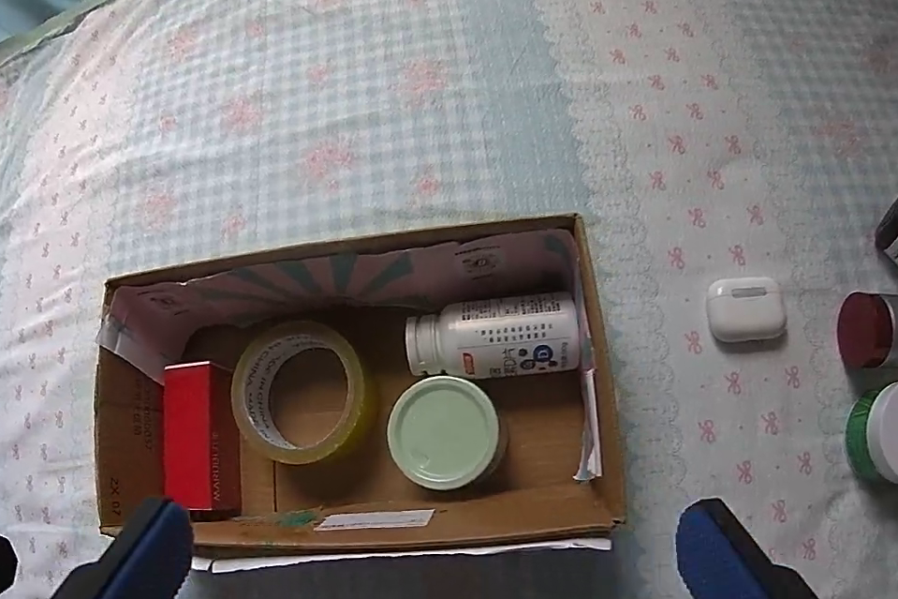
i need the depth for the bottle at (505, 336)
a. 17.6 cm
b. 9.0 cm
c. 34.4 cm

c. 34.4 cm

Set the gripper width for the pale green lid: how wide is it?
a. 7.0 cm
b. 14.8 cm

a. 7.0 cm

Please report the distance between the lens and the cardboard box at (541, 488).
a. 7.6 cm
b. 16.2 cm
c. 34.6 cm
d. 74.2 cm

c. 34.6 cm

